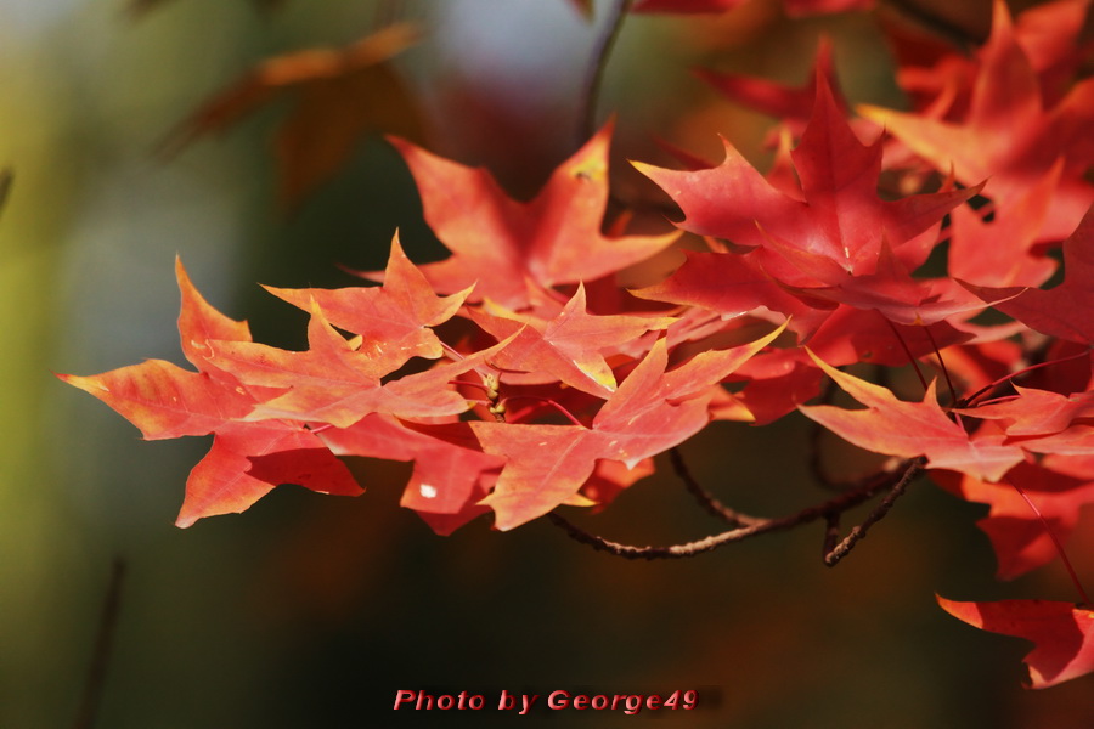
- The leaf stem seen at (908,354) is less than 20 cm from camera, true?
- no
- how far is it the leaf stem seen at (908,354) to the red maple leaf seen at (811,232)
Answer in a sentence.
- The leaf stem seen at (908,354) and the red maple leaf seen at (811,232) sit about 5.2 cm from each other.
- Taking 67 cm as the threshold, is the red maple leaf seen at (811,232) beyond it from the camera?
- no
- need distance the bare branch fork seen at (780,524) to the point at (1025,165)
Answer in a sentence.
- The bare branch fork seen at (780,524) and the point at (1025,165) sit about 21.0 cm from each other.
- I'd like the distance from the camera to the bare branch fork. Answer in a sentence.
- The bare branch fork sits 47.1 cm from the camera.
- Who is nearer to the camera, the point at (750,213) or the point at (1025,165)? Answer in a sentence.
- Checking the point at (750,213) against the point at (1025,165), the one with less depth is the point at (750,213).
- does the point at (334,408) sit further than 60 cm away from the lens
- no
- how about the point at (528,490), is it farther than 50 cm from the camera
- no
